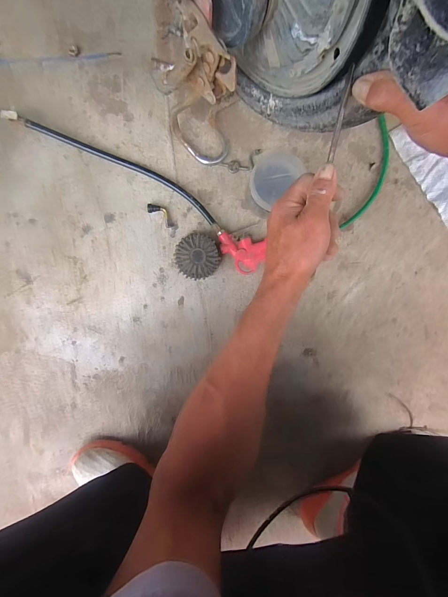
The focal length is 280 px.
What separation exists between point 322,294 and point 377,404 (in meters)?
0.240

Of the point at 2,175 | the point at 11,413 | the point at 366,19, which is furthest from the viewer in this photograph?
the point at 11,413

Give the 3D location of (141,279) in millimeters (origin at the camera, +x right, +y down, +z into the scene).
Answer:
(-135, -30, 456)

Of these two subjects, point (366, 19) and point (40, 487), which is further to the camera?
point (40, 487)

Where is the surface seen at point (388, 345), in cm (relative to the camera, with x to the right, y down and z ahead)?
(30.5, 8.7, 51.9)

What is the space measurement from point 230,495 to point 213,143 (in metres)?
0.484

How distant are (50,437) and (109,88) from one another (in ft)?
1.934

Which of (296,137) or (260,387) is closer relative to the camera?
(260,387)

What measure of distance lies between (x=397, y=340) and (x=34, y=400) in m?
0.653

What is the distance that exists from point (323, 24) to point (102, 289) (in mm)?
416

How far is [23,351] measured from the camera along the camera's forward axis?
45.0cm

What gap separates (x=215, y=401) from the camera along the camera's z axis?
10.61 inches

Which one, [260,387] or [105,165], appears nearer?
[260,387]

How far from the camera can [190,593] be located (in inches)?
6.93

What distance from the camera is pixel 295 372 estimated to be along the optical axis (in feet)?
1.671

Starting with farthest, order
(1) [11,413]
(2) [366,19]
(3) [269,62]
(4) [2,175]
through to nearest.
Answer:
1. (1) [11,413]
2. (4) [2,175]
3. (3) [269,62]
4. (2) [366,19]

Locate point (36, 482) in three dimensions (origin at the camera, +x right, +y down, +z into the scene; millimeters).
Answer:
(-342, 335, 509)

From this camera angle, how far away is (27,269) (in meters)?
0.436

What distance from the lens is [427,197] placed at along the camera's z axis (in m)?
0.499

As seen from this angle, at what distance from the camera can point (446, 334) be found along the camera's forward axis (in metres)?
0.530

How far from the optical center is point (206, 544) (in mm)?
238

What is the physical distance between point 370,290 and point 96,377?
0.503 m

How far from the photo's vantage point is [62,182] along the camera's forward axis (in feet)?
1.425
